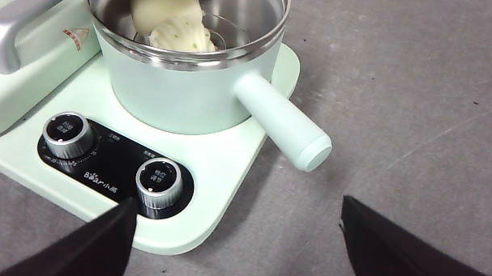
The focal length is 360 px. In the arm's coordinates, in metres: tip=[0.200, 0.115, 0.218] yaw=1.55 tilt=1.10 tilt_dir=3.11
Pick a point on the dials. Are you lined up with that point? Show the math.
Dials: pixel (160, 184)
Going straight down, the gripper lands: below the image
Error right in the image ≈ -0.054 m
Error up in the image ≈ 0.082 m
Image right, in the arm's axes = (cos(yaw), sin(yaw)) = (cos(1.55), sin(1.55)) = (0.021, 1.000)
Image up, in the arm's axes = (-sin(yaw), cos(yaw)) = (-1.000, 0.021)
Move = error right × image right + error up × image up = -0.054 × (0.021, 1.000) + 0.082 × (-1.000, 0.021) = (-0.083, -0.052) m
New position = tip + move = (0.200, 0.115) + (-0.083, -0.052) = (0.117, 0.063) m
Distance to move = √((-0.083)² + (-0.052)²) = 0.098 m
Lined up (within 0.02 m)? 0.098 ≥ 0.02, so no
